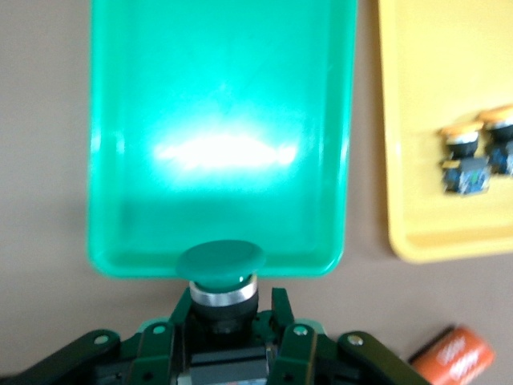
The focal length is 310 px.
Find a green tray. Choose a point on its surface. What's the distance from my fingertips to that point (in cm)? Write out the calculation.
Where the fingertips would meet: at (238, 306), depth ≈ 16.4 cm
Green tray: at (221, 96), depth ≈ 32.1 cm
Forward = object depth − fingertip depth = 32.1 − 16.4 = 15.7 cm
Right of the fingertips ≈ -2.7 cm
Down from the fingertips ≈ -16.0 cm
Straight-line distance = √(forward² + right² + down²) = √(15.7² + (-2.7)² + (-16.0)²) = 22.6 cm
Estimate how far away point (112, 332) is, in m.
0.113
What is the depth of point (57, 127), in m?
0.299
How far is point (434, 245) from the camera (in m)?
0.352
